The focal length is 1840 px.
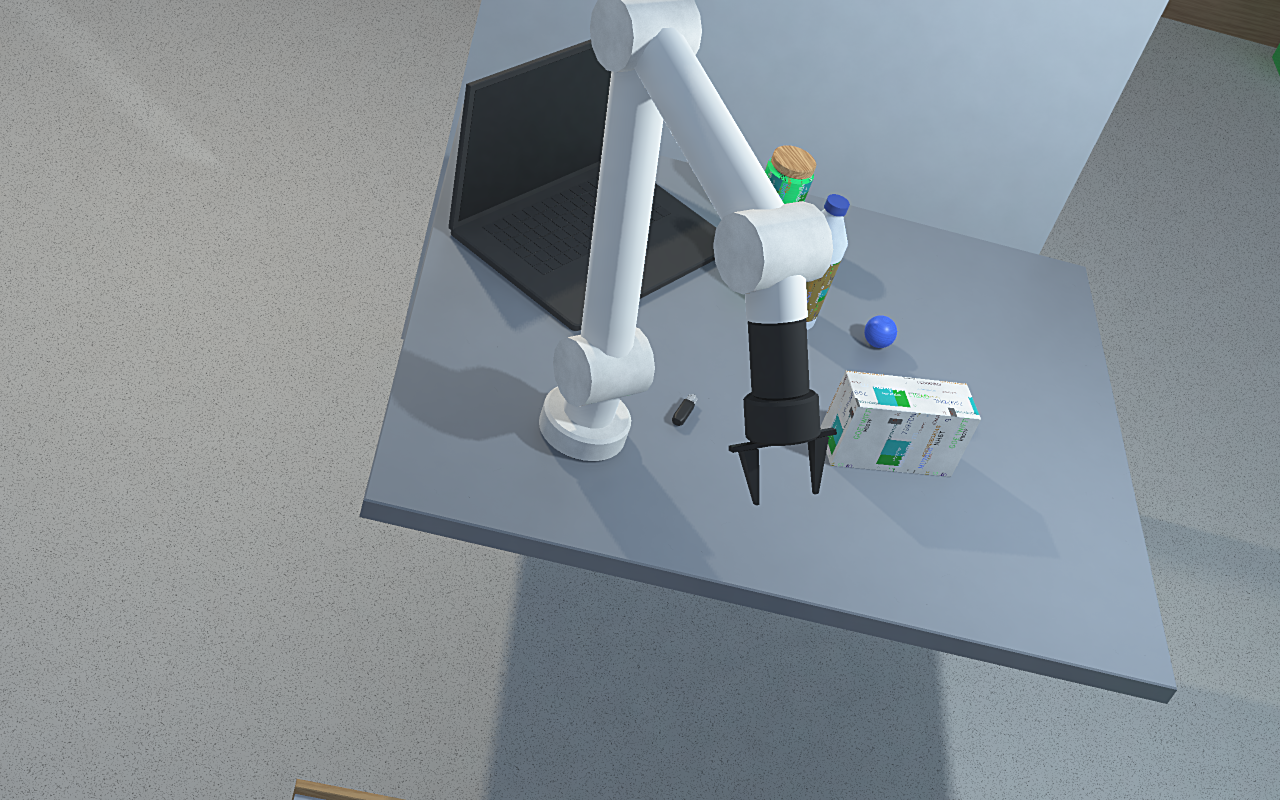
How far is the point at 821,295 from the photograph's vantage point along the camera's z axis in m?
2.40

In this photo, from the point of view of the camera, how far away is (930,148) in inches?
113.62

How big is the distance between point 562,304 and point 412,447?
341mm

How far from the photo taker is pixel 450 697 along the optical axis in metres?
2.64

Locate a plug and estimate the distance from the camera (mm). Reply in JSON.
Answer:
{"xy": [684, 410], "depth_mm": 2226}

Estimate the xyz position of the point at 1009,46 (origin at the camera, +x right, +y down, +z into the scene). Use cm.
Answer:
(55.5, -53.1, 276.4)

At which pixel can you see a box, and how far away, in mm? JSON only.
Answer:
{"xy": [900, 424], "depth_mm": 2212}

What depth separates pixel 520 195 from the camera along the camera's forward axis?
8.067 feet

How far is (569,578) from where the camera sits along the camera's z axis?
9.436 ft

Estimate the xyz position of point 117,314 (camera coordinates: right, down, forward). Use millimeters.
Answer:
(-865, -142, 3049)

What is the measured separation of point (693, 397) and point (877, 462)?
0.24m

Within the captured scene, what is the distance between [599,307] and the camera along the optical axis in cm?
203.7

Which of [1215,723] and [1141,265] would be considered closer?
[1215,723]

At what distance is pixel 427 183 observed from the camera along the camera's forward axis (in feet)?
11.66

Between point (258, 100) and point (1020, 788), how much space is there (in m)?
1.95

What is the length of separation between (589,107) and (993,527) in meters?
0.78

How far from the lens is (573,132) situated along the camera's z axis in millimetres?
2482

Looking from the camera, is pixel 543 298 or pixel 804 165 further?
pixel 804 165

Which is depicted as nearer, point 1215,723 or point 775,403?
point 775,403
